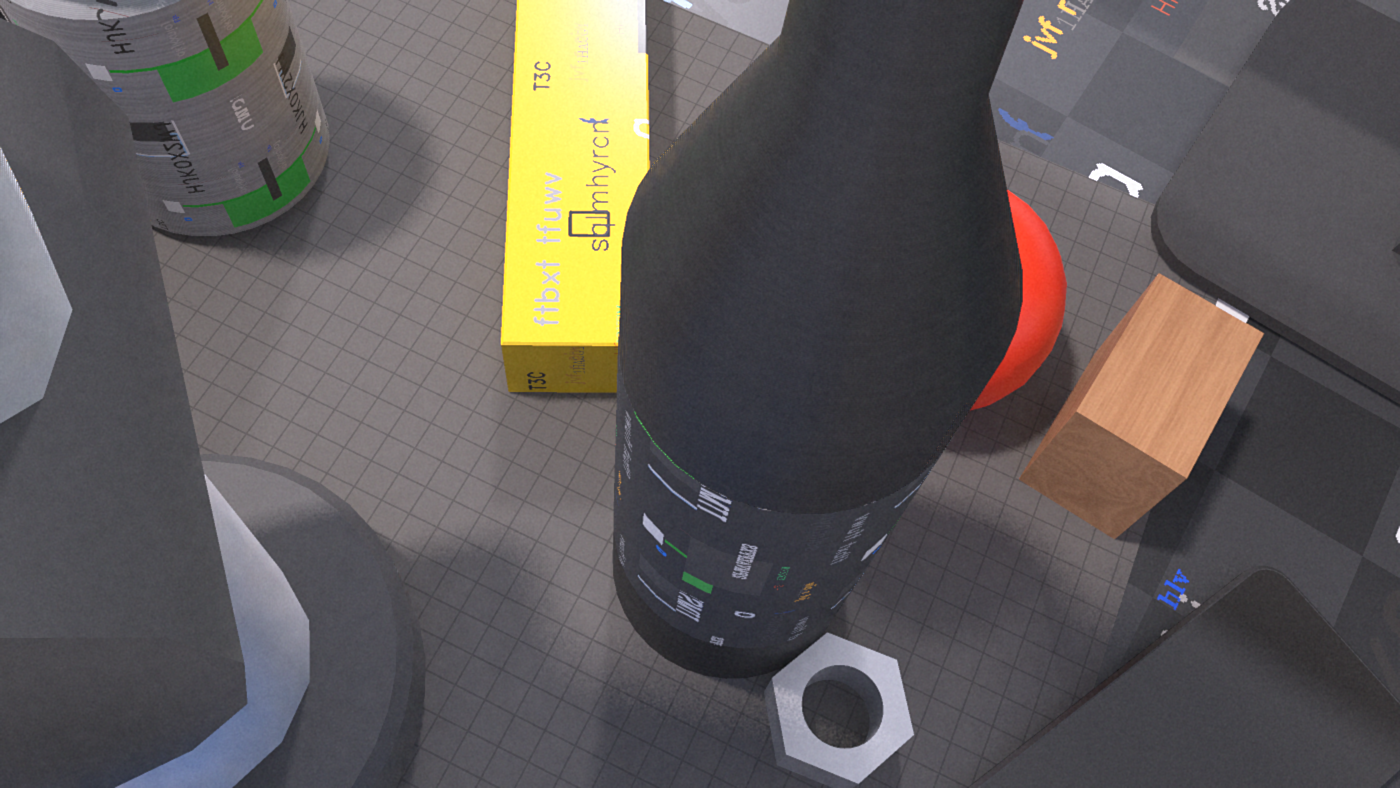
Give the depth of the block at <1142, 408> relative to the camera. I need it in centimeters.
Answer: approx. 36.5 cm
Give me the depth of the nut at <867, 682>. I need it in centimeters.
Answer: approx. 36.3 cm
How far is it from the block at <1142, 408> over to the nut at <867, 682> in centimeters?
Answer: approx. 11.8 cm
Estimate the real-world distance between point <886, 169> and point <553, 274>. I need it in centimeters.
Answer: approx. 23.2 cm
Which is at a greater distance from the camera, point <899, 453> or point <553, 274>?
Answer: point <553, 274>
